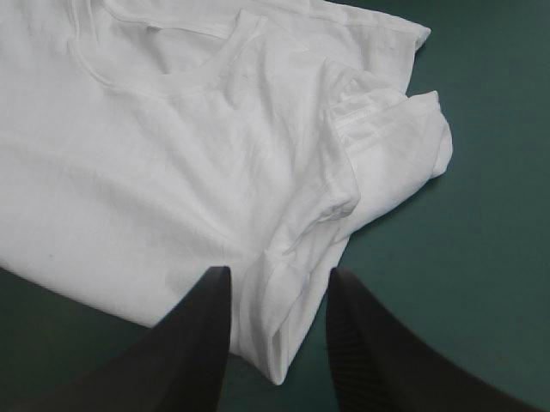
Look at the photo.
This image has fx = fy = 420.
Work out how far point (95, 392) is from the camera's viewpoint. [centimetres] About 6.3cm from the camera.
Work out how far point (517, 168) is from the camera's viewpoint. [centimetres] About 31.1cm from the camera.
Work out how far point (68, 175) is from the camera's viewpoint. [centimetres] About 34.0cm from the camera.
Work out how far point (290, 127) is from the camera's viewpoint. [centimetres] About 33.4cm from the camera.
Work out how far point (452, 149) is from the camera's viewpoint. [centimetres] About 32.2cm from the camera.
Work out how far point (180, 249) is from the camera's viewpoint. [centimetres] About 30.6cm from the camera.
